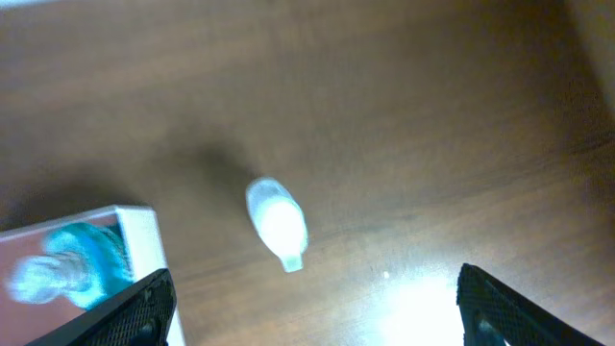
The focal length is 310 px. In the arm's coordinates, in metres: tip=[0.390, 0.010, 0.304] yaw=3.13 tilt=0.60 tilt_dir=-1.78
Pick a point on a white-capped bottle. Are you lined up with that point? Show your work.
White-capped bottle: pixel (276, 214)
Spot straight below the gripper: (278, 246)
Error right in the image ≈ -0.002 m
Error up in the image ≈ 0.025 m
Image right, in the arm's axes = (cos(yaw), sin(yaw)) = (cos(3.13), sin(3.13)) = (-1.000, 0.012)
Image up, in the arm's axes = (-sin(yaw), cos(yaw)) = (-0.012, -1.000)
Move = error right × image right + error up × image up = -0.002 × (-1.000, 0.012) + 0.025 × (-0.012, -1.000) = (0.002, -0.025) m
Target = tip + move = (0.390, 0.010) + (0.002, -0.025) = (0.392, -0.015) m
Distance to move = √(0.002² + (-0.025)²) = 0.025 m
Lined up (within 0.02 m)? 0.025 ≥ 0.02, so no
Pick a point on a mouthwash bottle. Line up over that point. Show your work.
Mouthwash bottle: pixel (82, 269)
Spot straight below the gripper: (278, 246)
Error right in the image ≈ -0.147 m
Error up in the image ≈ -0.017 m
Image right, in the arm's axes = (cos(yaw), sin(yaw)) = (cos(3.13), sin(3.13)) = (-1.000, 0.012)
Image up, in the arm's axes = (-sin(yaw), cos(yaw)) = (-0.012, -1.000)
Move = error right × image right + error up × image up = -0.147 × (-1.000, 0.012) + (-0.017) × (-0.012, -1.000) = (0.147, 0.015) m
Target = tip + move = (0.390, 0.010) + (0.147, 0.015) = (0.537, 0.025) m
Distance to move = √(0.147² + 0.015²) = 0.148 m
Lined up already (within 0.02 m)? 0.148 ≥ 0.02, so no
